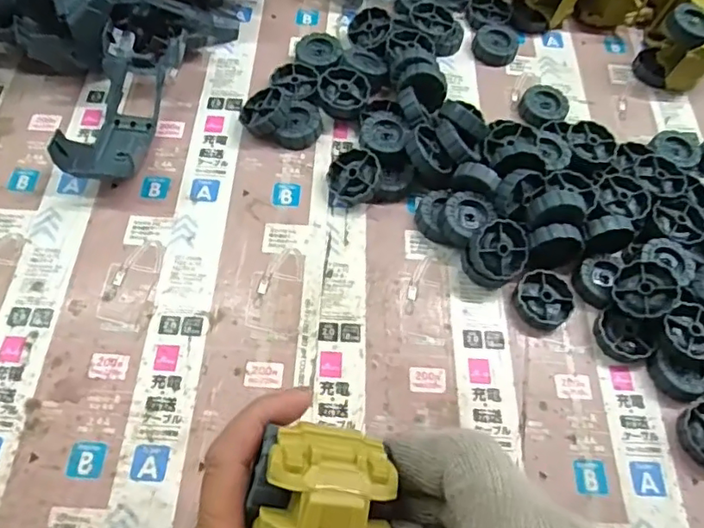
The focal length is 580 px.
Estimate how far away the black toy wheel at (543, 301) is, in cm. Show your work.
Endpoints: (511, 299), (573, 299)
True span ≈ 4.2 cm
Apparent span = 573 − 511 = 62 px
Distance from the camera = focal length × true span ÷ apparent span = 580 × 4.2 ÷ 62 = 39.3 cm
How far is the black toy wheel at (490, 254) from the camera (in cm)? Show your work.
Endpoints: (495, 218), (495, 289)
True span ≈ 4.8 cm
Apparent span = 289 − 218 = 71 px
Distance from the camera = focal length × true span ÷ apparent span = 580 × 4.8 ÷ 71 = 39.2 cm
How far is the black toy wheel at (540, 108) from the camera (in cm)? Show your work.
Endpoints: (517, 106), (569, 106)
True span ≈ 4.3 cm
Apparent span = 569 − 517 = 52 px
Distance from the camera = focal length × true span ÷ apparent span = 580 × 4.3 ÷ 52 = 48.0 cm
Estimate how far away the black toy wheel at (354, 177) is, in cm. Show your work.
Endpoints: (353, 148), (353, 206)
True span ≈ 4.2 cm
Apparent span = 206 − 148 = 58 px
Distance from the camera = focal length × true span ÷ apparent span = 580 × 4.2 ÷ 58 = 42.0 cm
